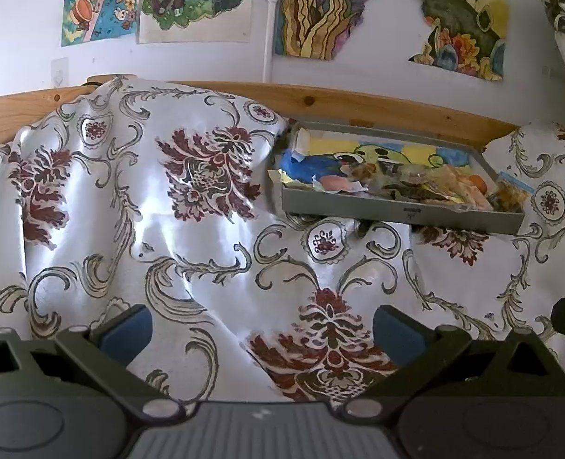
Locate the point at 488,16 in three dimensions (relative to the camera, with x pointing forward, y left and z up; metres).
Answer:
(0.569, -0.477, 0.477)

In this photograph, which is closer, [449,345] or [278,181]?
[449,345]

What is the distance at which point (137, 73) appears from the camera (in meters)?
0.697

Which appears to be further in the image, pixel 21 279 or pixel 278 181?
pixel 278 181

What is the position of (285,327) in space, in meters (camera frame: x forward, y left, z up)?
(0.313, -0.004, -0.091)

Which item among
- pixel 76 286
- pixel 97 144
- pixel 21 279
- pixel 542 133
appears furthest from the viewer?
pixel 542 133

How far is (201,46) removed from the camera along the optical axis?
66.7cm

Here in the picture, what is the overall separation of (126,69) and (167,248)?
1.951 feet

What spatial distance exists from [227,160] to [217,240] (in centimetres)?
13.7

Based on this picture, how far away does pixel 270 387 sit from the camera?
22.3 cm

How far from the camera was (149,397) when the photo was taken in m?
0.061

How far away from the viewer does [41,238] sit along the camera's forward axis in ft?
0.859

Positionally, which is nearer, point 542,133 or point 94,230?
point 94,230

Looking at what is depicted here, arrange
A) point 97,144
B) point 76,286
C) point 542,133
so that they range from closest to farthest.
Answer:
point 76,286
point 97,144
point 542,133

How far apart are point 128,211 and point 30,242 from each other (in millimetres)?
106

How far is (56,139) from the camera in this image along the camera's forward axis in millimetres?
371

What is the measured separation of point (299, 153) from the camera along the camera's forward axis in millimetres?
561

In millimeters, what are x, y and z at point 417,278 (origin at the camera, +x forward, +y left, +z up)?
(381, -159, -58)

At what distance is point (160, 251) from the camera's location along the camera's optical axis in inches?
12.50

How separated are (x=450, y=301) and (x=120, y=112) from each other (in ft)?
1.628

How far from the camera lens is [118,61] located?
27.02 inches

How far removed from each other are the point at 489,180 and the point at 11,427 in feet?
2.100

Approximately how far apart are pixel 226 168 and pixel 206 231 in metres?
0.112
